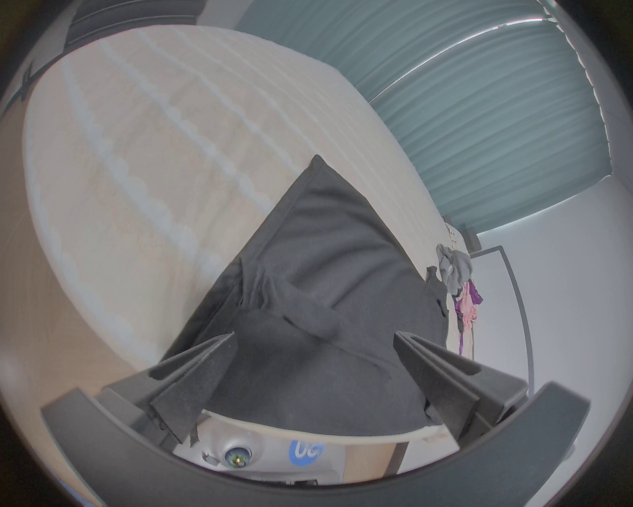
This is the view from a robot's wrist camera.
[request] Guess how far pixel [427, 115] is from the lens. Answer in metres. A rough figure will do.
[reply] approximately 1.01 metres
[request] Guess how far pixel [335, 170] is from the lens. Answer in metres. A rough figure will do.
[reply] approximately 0.26 metres
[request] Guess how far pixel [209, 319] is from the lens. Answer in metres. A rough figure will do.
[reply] approximately 0.10 metres
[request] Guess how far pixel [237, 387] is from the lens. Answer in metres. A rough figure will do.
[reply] approximately 0.10 metres
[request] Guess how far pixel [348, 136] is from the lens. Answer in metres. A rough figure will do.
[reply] approximately 0.36 metres
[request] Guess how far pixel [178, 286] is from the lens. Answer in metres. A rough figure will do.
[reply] approximately 0.10 metres
